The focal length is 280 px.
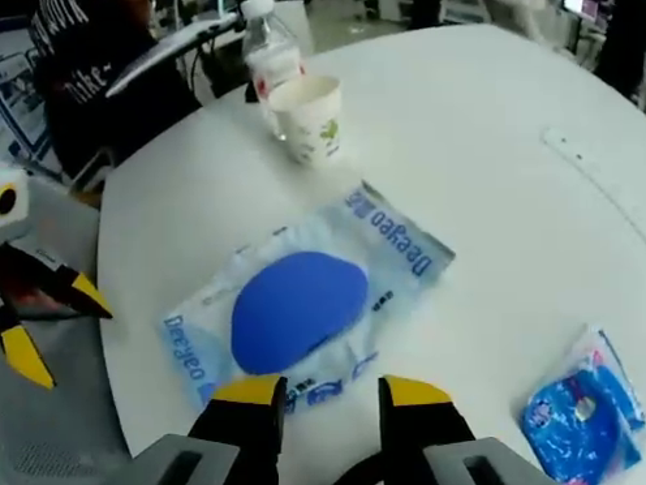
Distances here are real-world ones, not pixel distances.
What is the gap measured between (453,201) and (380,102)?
0.642 ft

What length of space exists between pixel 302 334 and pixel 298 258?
60 millimetres

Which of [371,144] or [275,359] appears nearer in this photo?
[275,359]

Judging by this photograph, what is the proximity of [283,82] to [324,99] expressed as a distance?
0.07 metres

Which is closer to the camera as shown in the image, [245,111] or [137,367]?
[137,367]

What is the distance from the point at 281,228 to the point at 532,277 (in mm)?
222

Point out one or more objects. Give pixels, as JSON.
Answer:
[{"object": "small blue packet", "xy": [581, 415]}]

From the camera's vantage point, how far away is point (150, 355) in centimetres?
20.0

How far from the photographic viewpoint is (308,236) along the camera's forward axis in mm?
233

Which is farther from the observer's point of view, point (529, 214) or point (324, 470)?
point (529, 214)

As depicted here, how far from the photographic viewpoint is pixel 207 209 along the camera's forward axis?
0.28m

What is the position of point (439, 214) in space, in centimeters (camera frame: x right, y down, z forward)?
(10.2, -2.5, 22.7)

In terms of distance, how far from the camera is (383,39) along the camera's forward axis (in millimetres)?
513

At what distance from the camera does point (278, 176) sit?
11.33 inches

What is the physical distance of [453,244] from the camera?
0.685 ft

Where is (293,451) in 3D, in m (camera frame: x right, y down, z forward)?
(-0.020, 0.140, 0.145)

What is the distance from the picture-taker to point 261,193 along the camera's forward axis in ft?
0.92

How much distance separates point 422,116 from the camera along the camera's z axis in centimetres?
31.0
